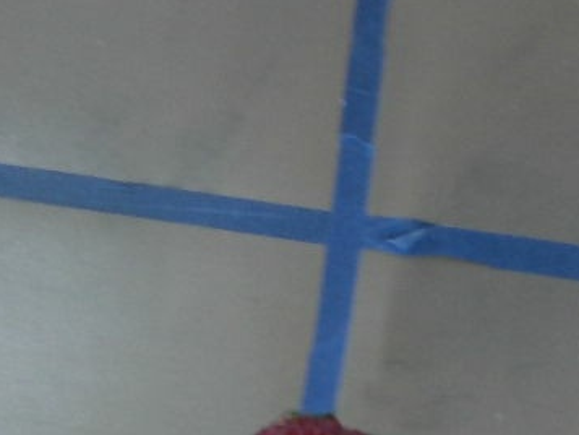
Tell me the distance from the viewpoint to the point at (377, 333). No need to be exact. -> 220 millimeters
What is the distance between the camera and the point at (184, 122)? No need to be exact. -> 217 millimeters
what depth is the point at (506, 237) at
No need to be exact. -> 217 millimeters
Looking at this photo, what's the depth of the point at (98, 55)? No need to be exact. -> 216 millimeters
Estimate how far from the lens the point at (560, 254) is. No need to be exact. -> 217 millimeters
